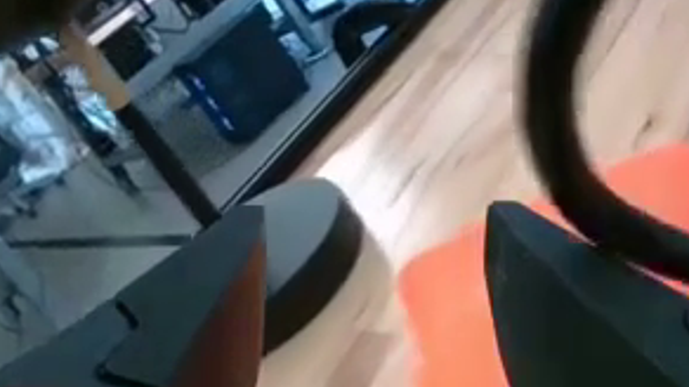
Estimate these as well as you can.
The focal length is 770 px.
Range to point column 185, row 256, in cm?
Around 8.6 cm.
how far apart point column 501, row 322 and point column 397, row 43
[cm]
roughly 64.4 cm
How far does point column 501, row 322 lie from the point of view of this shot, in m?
The depth is 0.101 m.
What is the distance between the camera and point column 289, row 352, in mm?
It's 417 mm away.
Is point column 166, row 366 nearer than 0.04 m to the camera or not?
no
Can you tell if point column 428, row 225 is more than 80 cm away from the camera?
no
